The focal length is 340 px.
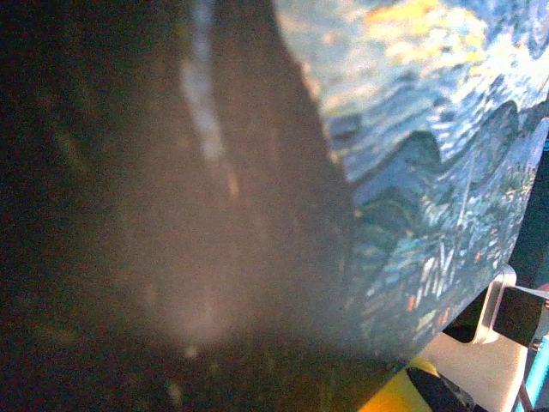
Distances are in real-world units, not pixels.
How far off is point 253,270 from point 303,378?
22 millimetres

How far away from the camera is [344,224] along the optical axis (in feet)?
0.169

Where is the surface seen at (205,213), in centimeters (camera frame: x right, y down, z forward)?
(-0.8, 0.1, 3.7)

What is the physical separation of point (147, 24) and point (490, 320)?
0.181 metres

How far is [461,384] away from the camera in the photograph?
0.503 ft

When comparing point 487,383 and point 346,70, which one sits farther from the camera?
point 487,383

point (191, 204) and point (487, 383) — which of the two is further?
point (487, 383)

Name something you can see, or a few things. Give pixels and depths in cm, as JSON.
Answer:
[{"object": "box", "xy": [429, 129], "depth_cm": 5.9}]

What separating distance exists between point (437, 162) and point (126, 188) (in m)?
0.055

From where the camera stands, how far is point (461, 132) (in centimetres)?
6.6

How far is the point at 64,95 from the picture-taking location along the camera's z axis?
28 mm

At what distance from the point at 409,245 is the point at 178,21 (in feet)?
0.177

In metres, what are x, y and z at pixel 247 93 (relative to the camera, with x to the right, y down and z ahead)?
(-0.003, -0.012, 0.037)

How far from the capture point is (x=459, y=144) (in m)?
0.067

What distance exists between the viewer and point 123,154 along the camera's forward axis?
31 mm

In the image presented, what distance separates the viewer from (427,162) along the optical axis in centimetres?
6.1

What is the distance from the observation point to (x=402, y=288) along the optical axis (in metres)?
0.066
